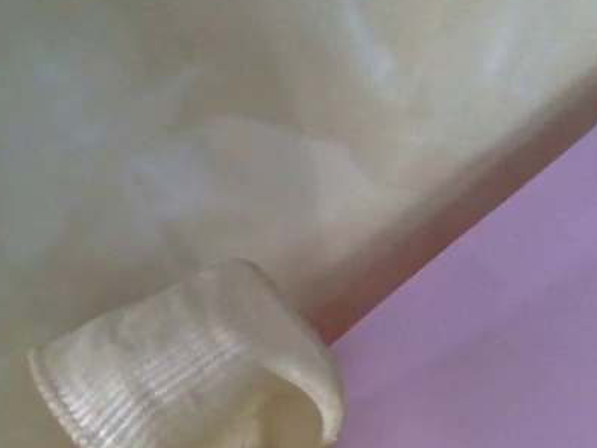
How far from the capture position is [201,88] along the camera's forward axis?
64mm

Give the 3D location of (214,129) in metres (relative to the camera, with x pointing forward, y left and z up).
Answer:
(0.068, 0.009, 0.010)

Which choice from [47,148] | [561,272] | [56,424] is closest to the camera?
[47,148]

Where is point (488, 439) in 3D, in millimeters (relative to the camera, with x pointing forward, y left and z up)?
(121, -39, -44)

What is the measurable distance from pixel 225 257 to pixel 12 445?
42 mm

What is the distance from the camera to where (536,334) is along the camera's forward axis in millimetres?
113

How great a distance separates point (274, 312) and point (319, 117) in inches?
1.03

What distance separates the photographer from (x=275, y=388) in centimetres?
7.5

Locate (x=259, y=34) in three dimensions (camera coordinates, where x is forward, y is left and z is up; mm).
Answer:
(64, 4, 20)

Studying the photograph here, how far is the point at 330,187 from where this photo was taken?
0.263 ft

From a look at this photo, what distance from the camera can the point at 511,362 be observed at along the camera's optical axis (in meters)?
0.114

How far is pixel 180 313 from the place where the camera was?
0.076m

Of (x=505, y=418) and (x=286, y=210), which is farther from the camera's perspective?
(x=505, y=418)

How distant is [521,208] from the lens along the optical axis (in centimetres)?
10.0

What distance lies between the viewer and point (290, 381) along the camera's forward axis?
75mm

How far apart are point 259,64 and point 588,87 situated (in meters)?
0.053

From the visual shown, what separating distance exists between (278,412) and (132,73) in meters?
0.045

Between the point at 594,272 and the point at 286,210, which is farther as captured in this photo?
the point at 594,272

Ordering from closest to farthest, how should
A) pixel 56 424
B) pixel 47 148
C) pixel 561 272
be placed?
pixel 47 148 → pixel 56 424 → pixel 561 272

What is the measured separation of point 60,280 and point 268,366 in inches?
1.08

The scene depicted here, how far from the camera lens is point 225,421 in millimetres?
73

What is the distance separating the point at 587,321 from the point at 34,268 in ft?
0.325
